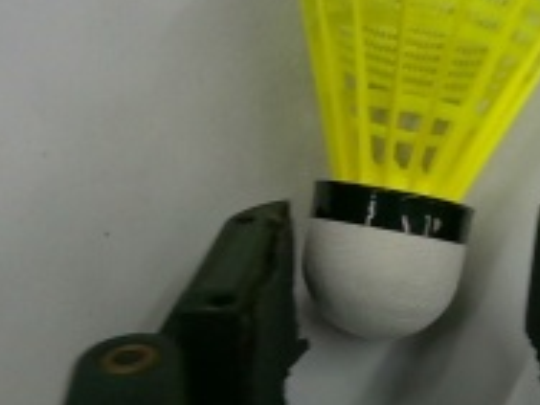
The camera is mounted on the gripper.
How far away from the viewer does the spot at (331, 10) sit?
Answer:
about 9.1 cm
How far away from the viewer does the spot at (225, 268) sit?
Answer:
about 7.7 cm
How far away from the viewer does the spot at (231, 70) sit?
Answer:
about 13.0 cm
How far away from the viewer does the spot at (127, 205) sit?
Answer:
about 12.3 cm
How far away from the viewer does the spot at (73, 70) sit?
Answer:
about 13.4 cm
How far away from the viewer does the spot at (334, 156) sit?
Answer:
about 8.8 cm
